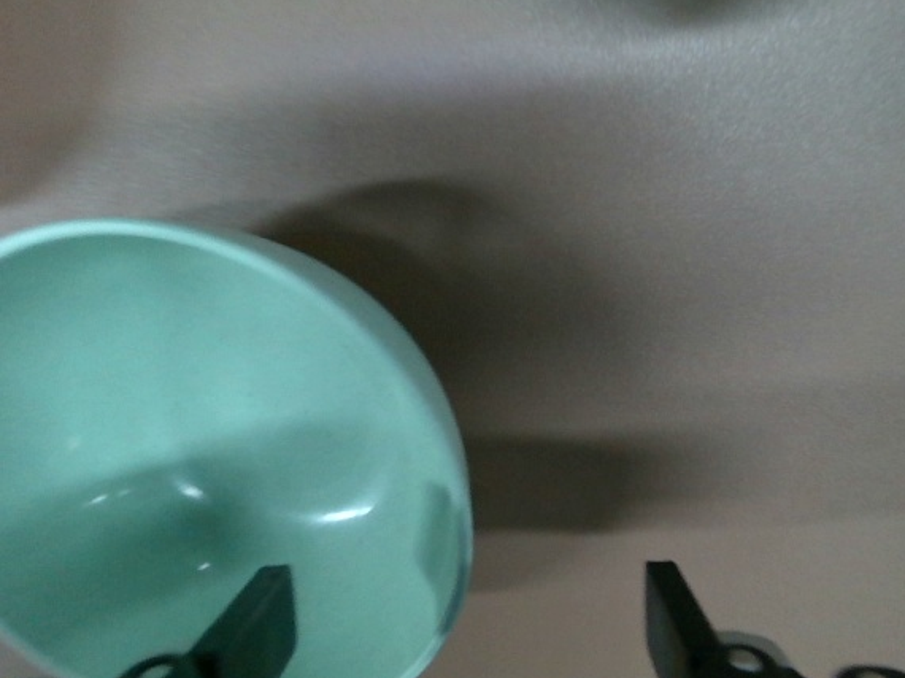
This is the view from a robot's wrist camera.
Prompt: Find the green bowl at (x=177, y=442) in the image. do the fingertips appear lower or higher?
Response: Lower.

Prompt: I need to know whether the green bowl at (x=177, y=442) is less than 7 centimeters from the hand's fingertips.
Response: No.

